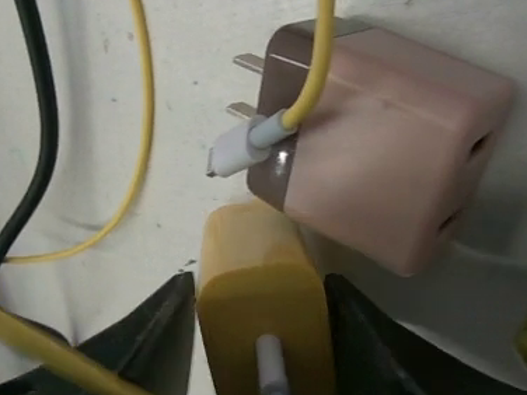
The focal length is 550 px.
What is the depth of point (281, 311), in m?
0.12
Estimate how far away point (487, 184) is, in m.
0.12
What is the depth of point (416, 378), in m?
0.08
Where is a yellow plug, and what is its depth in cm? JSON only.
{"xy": [259, 280], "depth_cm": 11.3}
